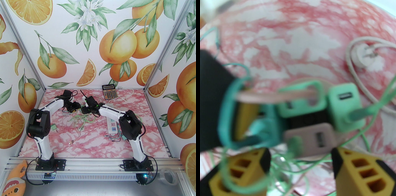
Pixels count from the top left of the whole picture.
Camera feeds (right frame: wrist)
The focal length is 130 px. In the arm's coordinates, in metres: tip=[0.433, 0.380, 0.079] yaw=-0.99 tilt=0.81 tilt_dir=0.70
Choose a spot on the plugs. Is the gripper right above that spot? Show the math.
Plugs: at (309, 141)
Going straight down, the gripper lands at: (304, 156)
Offset right in the image ≈ 0.004 m
Offset up in the image ≈ 0.012 m
Image right, in the arm's axes = (cos(yaw), sin(yaw)) = (cos(-0.99), sin(-0.99)) = (0.549, -0.836)
Image up, in the arm's axes = (-sin(yaw), cos(yaw)) = (0.836, 0.549)
Move = offset right · image right + offset up · image up = 0.004 · (0.549, -0.836) + 0.012 · (0.836, 0.549) = (0.012, 0.003) m
Target = tip + move = (0.433, 0.380) + (0.012, 0.003) = (0.445, 0.383) m
Distance to move = √(0.012² + 0.003²) = 0.012 m
Lined up (within 0.02 m)? 0.012 < 0.02, so yes
